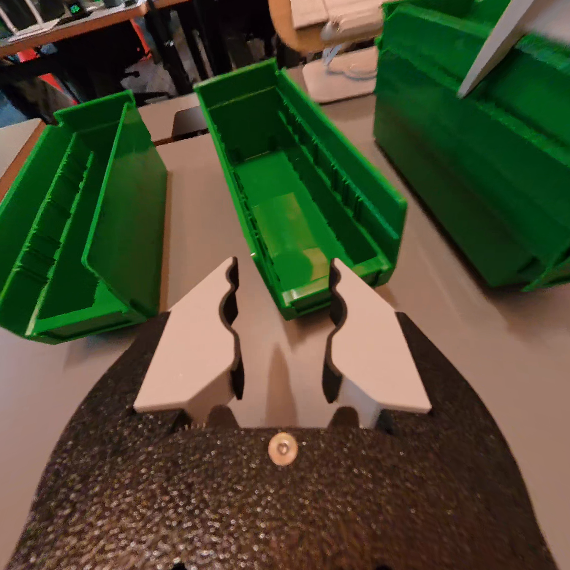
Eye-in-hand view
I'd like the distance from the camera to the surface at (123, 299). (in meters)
0.196 meters

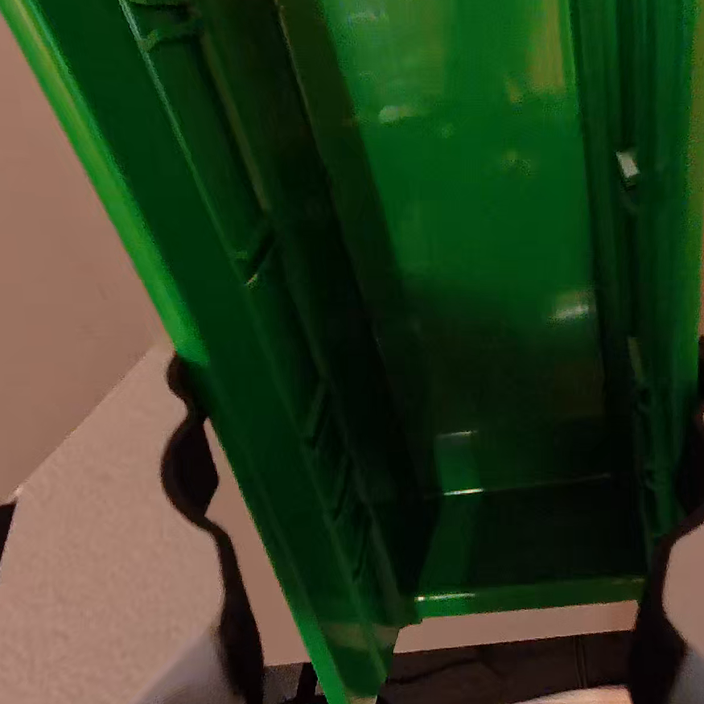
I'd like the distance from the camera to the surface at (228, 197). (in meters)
0.147 meters

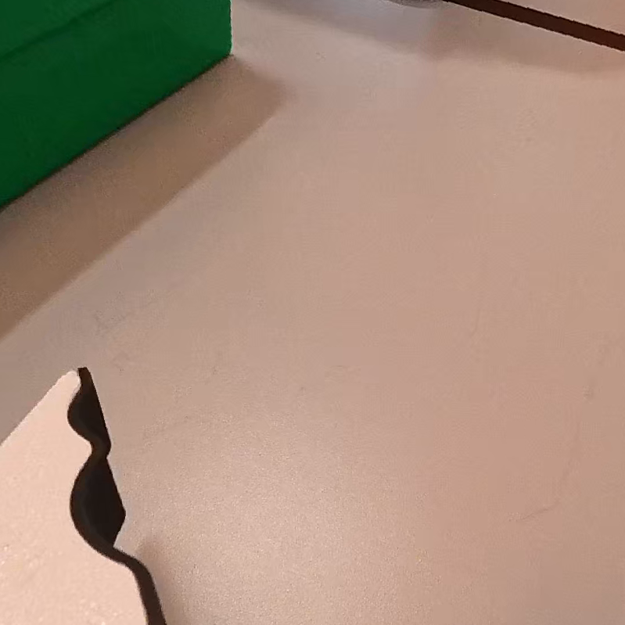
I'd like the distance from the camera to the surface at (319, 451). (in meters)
0.194 meters

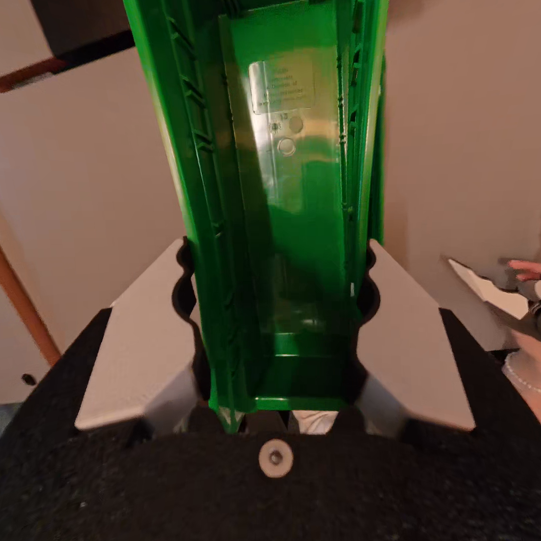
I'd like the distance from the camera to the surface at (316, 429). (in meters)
0.649 meters

